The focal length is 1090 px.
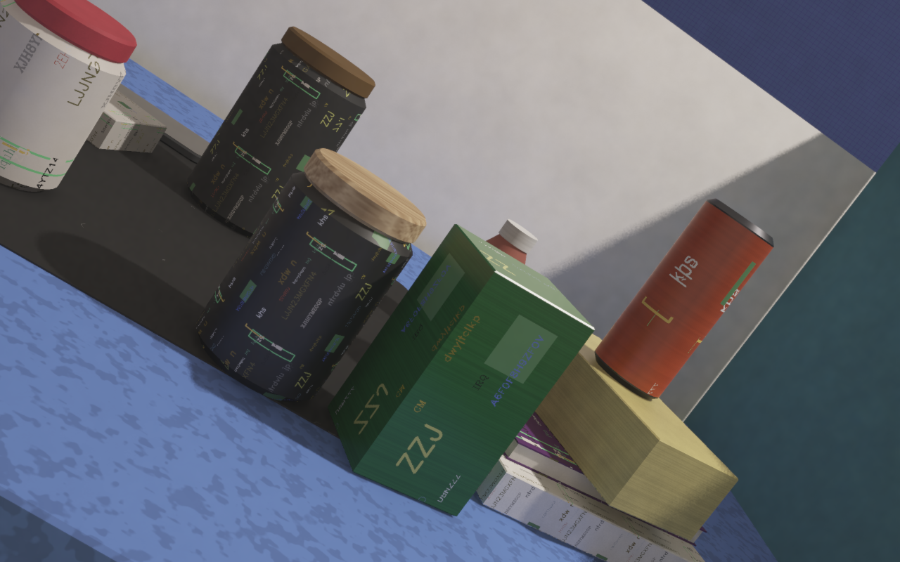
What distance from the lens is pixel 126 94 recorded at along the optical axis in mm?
956

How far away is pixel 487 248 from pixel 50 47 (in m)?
0.260

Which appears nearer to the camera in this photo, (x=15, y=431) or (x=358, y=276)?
(x=15, y=431)

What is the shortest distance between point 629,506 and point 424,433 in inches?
6.33

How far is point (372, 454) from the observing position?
56.2 cm

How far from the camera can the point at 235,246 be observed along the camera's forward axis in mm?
789

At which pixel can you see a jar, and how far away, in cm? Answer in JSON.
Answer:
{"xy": [309, 278], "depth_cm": 55.7}

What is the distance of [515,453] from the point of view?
0.655 m

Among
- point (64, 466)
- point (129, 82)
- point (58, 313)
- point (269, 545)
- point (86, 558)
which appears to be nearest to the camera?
point (86, 558)

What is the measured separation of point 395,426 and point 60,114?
257 mm

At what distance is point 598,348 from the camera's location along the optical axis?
0.731m

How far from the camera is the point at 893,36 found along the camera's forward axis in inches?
115.98

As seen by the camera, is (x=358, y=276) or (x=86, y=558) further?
(x=358, y=276)

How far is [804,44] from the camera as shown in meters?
2.996

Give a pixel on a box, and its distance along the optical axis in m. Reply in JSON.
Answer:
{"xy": [455, 372], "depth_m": 0.557}

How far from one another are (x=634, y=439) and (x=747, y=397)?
578 mm

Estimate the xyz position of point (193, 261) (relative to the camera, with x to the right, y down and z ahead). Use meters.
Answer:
(-0.165, -0.012, 0.701)

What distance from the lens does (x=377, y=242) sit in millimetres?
558

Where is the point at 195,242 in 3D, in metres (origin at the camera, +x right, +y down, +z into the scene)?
(-0.173, -0.027, 0.739)
